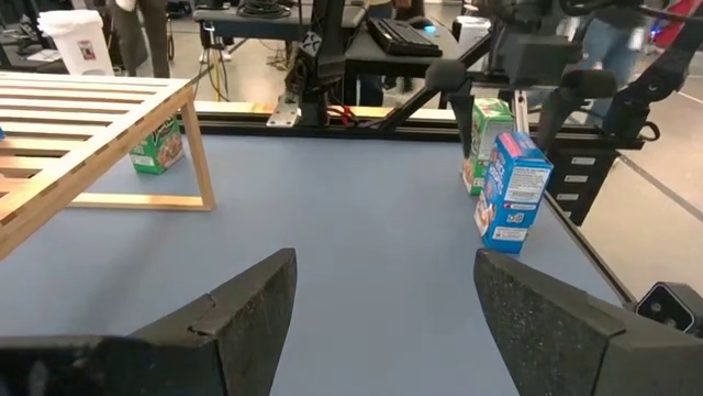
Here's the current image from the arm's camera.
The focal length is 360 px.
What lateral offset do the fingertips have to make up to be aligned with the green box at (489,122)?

164 millimetres to the right

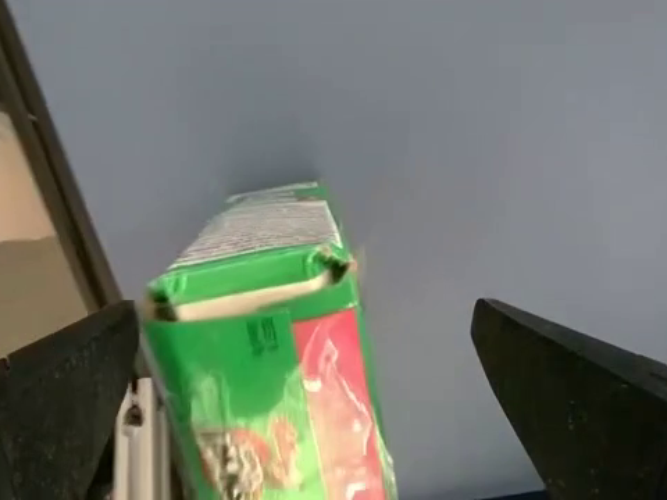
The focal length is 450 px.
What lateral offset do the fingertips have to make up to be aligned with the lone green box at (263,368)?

12 millimetres to the left

